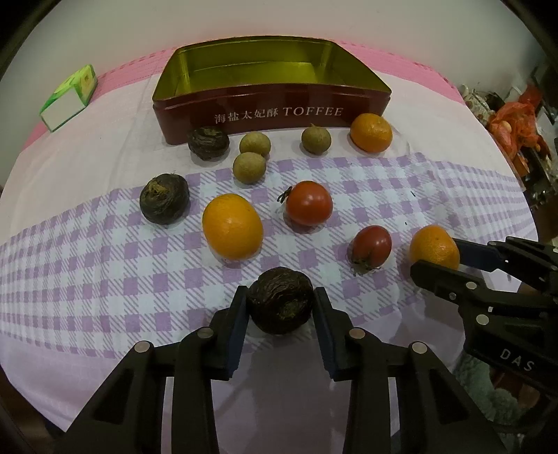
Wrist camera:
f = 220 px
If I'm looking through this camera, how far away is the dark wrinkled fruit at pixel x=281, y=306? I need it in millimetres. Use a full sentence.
The dark wrinkled fruit at pixel x=281, y=306 has a depth from the camera of 106 millimetres.
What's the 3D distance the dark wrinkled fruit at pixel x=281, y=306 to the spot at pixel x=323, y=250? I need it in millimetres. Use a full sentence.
Going straight from the dark wrinkled fruit at pixel x=281, y=306 to the spot at pixel x=323, y=250 covers 55 millimetres.
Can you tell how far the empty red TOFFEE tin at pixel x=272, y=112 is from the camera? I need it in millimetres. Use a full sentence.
The estimated depth of the empty red TOFFEE tin at pixel x=272, y=112 from the camera is 167 millimetres.
